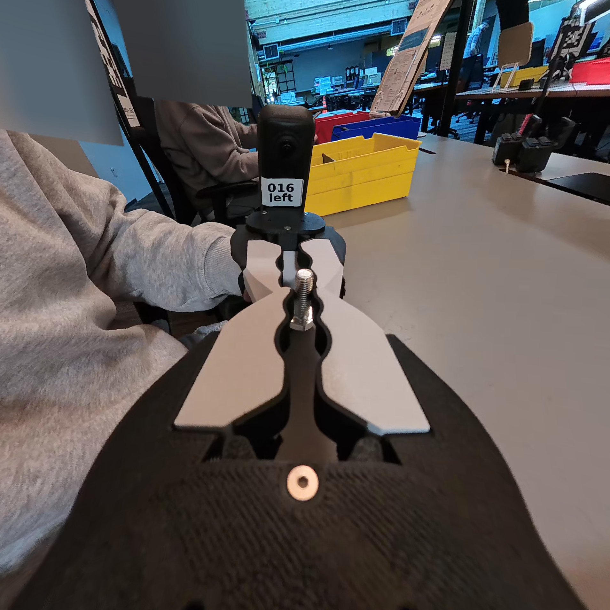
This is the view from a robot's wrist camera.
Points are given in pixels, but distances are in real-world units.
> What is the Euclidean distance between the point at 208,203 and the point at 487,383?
114.1 cm.
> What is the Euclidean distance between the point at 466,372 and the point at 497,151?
68.0 cm.
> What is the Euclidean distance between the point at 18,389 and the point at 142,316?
27.9 cm.
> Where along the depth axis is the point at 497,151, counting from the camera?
63.3 cm.
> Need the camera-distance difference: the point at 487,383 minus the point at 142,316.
-22.6 cm.
